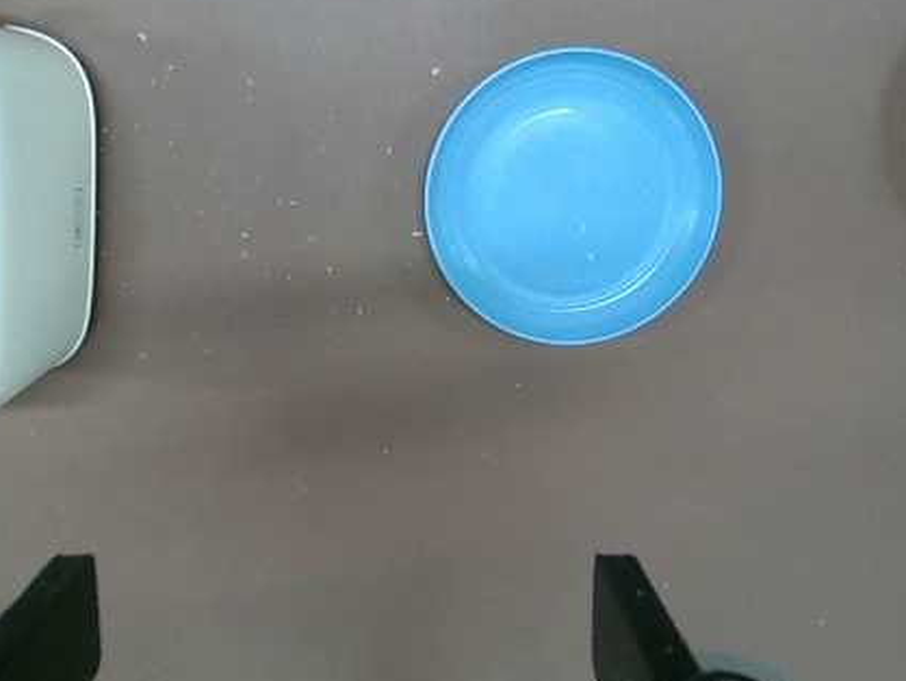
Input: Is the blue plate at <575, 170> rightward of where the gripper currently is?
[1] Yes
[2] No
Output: 1
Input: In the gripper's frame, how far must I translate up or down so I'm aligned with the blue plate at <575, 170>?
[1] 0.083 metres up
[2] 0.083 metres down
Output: 1
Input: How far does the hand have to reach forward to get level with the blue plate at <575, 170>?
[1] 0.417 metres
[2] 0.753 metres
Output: 1
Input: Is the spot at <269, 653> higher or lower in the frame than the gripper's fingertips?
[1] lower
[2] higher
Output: 1
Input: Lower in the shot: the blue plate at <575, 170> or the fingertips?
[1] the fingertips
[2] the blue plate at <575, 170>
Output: 1
